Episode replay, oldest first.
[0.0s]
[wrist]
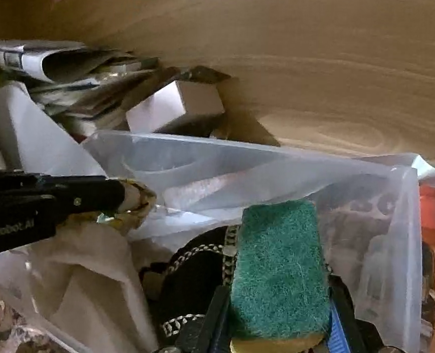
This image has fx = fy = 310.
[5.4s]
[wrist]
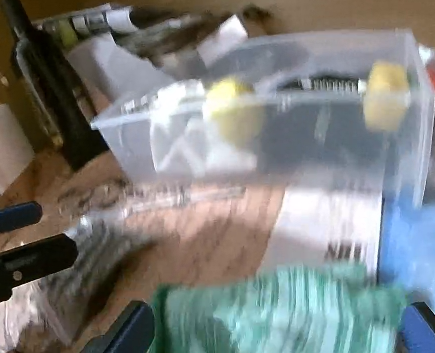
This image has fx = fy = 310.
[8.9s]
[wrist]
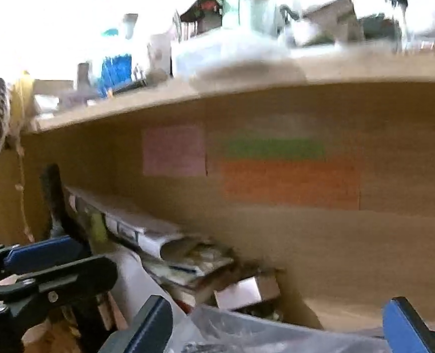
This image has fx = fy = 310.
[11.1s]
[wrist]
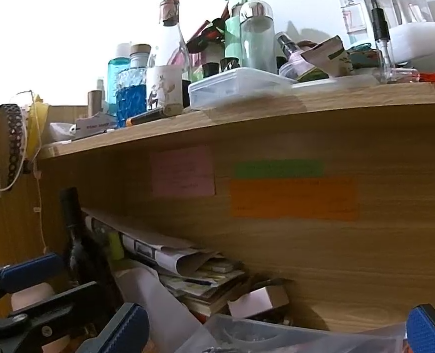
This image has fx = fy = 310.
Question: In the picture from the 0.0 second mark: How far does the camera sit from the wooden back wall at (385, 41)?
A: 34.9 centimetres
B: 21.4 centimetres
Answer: B

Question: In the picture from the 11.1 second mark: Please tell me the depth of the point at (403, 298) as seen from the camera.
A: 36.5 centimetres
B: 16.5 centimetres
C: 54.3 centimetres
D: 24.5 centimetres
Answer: A

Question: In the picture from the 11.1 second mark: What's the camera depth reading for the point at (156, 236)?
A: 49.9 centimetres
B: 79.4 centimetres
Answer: A

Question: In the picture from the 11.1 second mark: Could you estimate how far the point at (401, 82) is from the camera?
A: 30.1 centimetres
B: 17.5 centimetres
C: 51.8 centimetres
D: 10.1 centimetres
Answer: B

